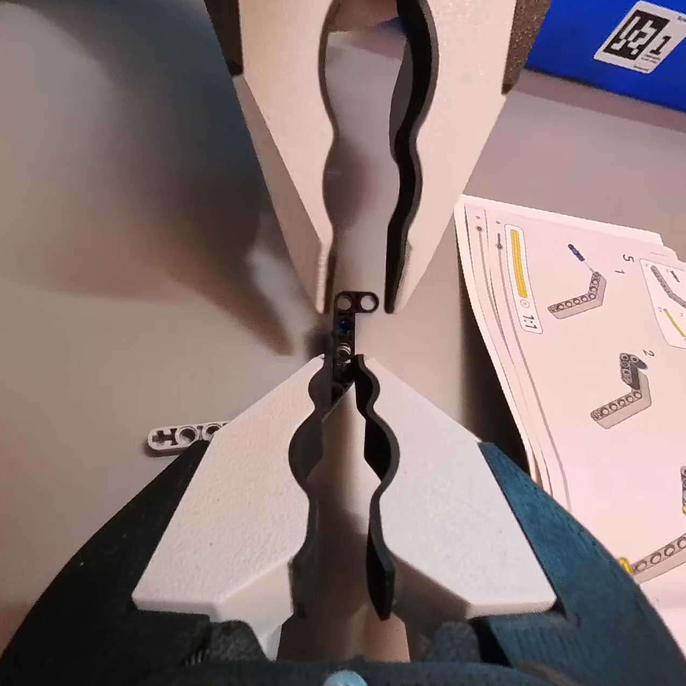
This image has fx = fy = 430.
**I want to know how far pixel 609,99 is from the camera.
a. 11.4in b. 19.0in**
a

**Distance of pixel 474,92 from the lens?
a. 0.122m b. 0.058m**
a

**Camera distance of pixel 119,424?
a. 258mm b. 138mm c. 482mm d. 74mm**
b

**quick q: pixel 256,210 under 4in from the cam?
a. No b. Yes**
a

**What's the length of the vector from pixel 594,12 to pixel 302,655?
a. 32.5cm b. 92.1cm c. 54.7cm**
a

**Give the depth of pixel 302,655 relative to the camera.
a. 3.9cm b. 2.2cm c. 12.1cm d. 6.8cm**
c

